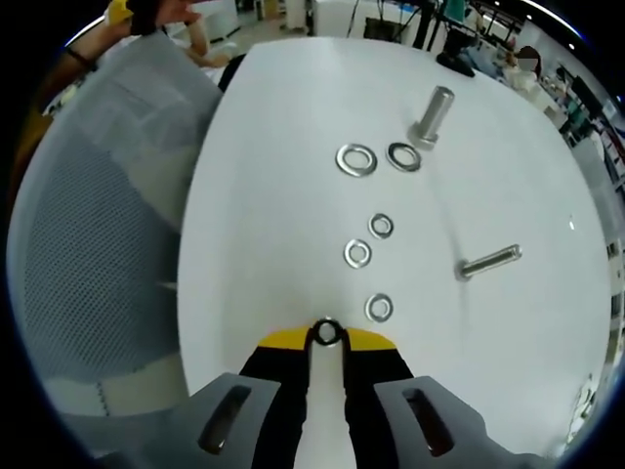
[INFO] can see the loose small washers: YES.
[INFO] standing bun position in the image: No standing bun in view.
